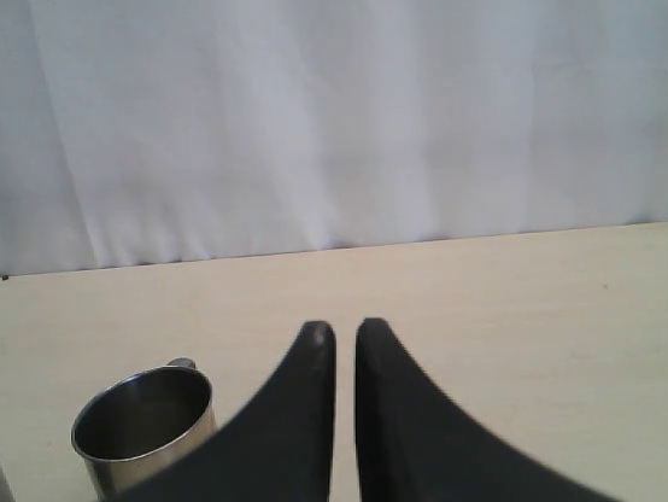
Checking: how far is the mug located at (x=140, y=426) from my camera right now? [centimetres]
40.3
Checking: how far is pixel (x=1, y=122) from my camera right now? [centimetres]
68.3
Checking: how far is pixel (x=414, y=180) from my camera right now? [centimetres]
69.7
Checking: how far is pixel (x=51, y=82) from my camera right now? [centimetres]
65.9
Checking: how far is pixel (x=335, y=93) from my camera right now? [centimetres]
65.2
